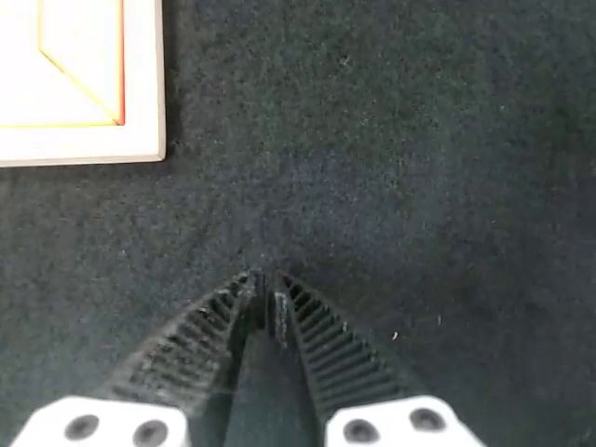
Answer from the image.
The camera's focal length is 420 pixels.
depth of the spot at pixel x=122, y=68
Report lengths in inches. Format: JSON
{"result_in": 6}

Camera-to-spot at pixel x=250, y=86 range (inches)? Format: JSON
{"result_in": 6}

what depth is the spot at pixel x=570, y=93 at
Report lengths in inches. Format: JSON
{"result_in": 6}

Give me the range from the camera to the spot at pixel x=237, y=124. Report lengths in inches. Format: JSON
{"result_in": 6}

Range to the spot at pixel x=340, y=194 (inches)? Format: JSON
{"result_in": 6}

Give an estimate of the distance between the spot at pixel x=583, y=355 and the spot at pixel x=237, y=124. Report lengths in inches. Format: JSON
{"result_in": 5}

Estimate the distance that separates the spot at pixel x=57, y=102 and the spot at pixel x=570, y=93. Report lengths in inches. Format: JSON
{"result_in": 7}

